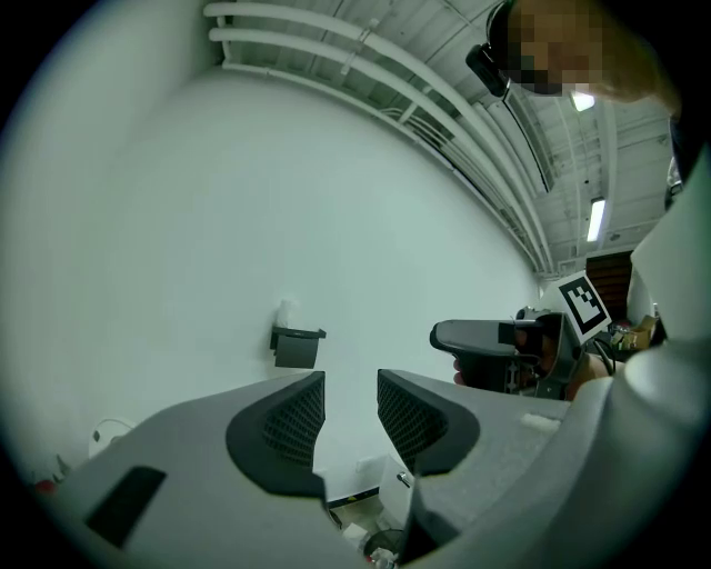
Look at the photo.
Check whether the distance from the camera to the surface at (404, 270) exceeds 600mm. Yes.
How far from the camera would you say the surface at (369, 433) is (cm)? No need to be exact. ~69cm.
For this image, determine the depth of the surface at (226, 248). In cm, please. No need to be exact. ~53cm.
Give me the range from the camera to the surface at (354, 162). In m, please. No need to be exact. ~0.84m.
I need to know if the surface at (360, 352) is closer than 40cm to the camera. No.
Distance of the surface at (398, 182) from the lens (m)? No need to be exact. ~0.98m.
